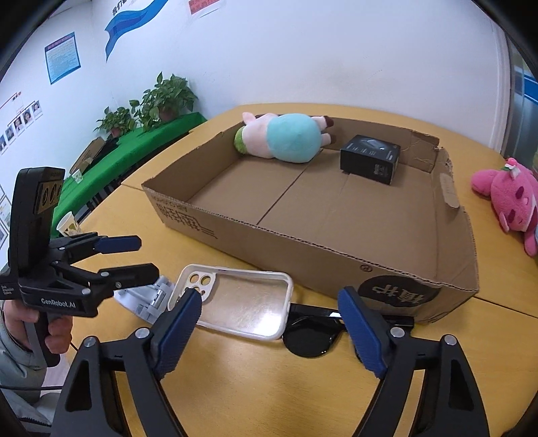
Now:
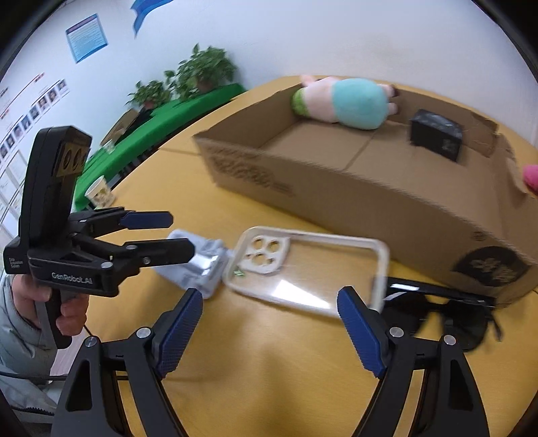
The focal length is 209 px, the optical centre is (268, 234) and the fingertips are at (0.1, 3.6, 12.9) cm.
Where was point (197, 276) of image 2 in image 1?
[147, 306]
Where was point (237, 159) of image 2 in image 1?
[173, 208]
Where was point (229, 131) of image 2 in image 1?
[172, 178]
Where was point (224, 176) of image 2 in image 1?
[169, 219]
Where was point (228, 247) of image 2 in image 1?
[171, 282]
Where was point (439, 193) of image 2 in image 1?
[363, 220]
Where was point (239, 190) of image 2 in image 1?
[181, 230]
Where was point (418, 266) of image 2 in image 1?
[327, 292]
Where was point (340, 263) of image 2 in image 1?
[258, 292]
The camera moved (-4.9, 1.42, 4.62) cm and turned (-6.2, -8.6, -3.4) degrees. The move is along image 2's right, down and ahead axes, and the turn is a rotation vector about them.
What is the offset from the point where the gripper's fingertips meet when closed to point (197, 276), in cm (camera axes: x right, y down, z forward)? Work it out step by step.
In image 1: (147, 306)
Lens distortion: too large to triangulate
Depth by eye: about 20.0 cm
Right of the camera: about -7.3 cm
Down from the camera: about 4.3 cm
Offset = (right, down, depth) - fingertips = (-7.3, 4.3, 20.0) - (0.1, 3.6, 12.9) = (-7.4, 0.7, 7.1) cm
Between the fingers? no
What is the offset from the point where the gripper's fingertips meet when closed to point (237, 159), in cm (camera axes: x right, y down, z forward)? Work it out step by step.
In image 1: (173, 208)
Lens distortion: too large to triangulate
Depth by eye: about 22.0 cm
Right of the camera: about -3.5 cm
Down from the camera: about -8.3 cm
Offset = (right, down, depth) - fingertips = (-3.5, -8.3, 22.0) - (0.1, 3.6, 12.9) = (-3.6, -11.9, 9.1) cm
Between the fingers? no
